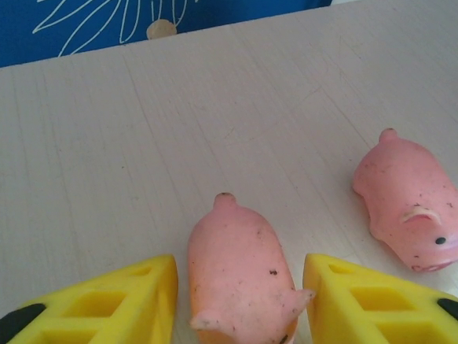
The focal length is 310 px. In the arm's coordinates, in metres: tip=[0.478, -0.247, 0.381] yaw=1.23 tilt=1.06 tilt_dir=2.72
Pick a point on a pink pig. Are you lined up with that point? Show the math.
Pink pig: pixel (420, 216)
Spot straight below the gripper: (240, 269)
Error right in the image ≈ 0.055 m
Error up in the image ≈ 0.014 m
Image right, in the arm's axes = (cos(yaw), sin(yaw)) = (cos(1.23), sin(1.23)) = (0.334, 0.942)
Image up, in the arm's axes = (-sin(yaw), cos(yaw)) = (-0.942, 0.334)
Move = error right · image right + error up · image up = 0.055 · (0.334, 0.942) + 0.014 · (-0.942, 0.334) = (0.005, 0.056) m
Target = tip + move = (0.478, -0.247) + (0.005, 0.056) = (0.483, -0.191) m
Length of the move = √(0.005² + 0.056²) = 0.056 m
Lined up (within 0.02 m)? 0.056 ≥ 0.02, so no
